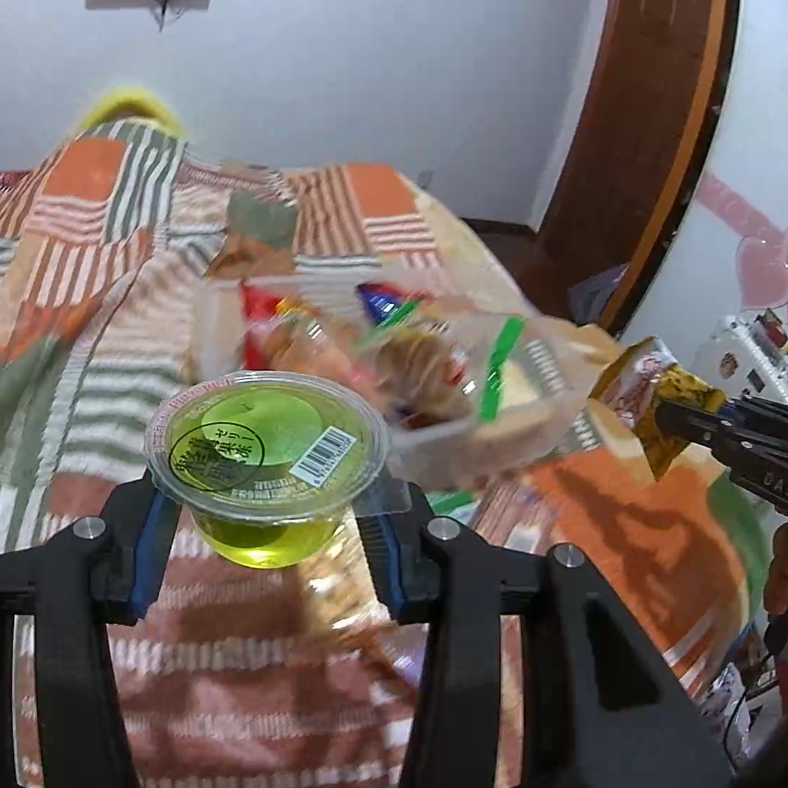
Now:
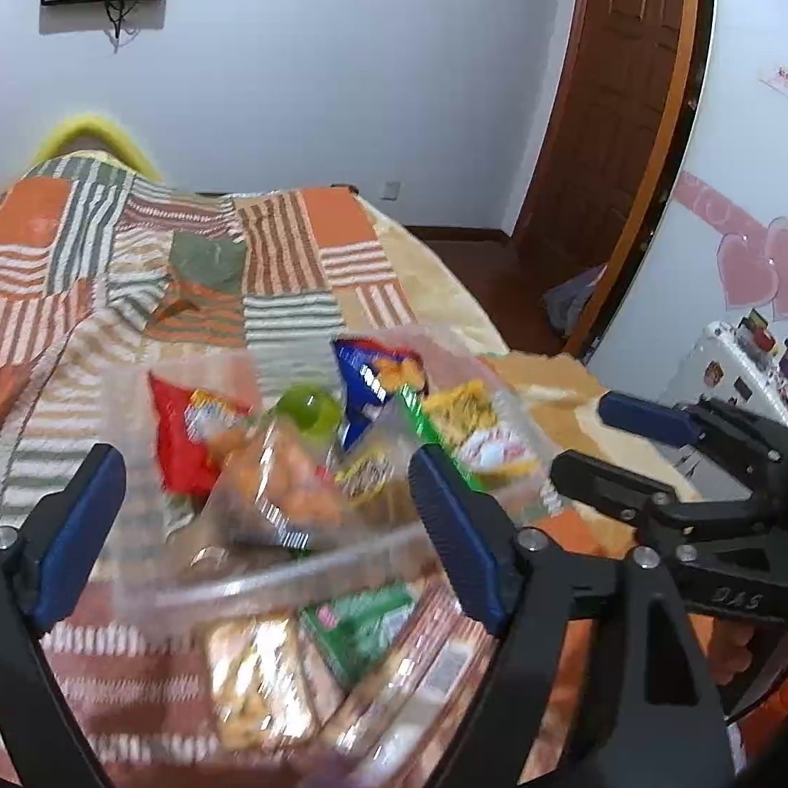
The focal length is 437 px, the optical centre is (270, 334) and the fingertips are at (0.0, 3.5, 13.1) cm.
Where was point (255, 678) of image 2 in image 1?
[340, 565]
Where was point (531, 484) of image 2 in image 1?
[567, 421]
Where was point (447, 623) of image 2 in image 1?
[513, 511]
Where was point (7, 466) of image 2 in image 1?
[78, 381]
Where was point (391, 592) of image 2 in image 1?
[454, 495]
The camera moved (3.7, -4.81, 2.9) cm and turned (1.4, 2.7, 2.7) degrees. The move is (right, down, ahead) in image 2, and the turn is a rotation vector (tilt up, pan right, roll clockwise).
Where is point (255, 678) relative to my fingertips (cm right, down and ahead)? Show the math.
Same point in image 1: (340, 565)
Lens distortion: too large to triangulate
Estimated depth: about 15.5 cm
Right of the camera: about -0.7 cm
Down from the camera: about 15.8 cm
Offset = (right, down, depth) - fingertips = (-0.7, 15.8, 15.5) - (0.0, 3.5, 13.1) = (-0.7, 12.3, 2.4) cm
Between the fingers? no
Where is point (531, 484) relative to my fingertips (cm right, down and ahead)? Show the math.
Same point in image 1: (567, 421)
Lens distortion: too large to triangulate
Estimated depth: about 20.6 cm
Right of the camera: about 14.9 cm
Down from the camera: about 8.6 cm
Offset = (right, down, depth) - fingertips = (14.9, 8.6, 20.6) - (0.0, 3.5, 13.1) = (14.9, 5.1, 7.5) cm
Between the fingers? no
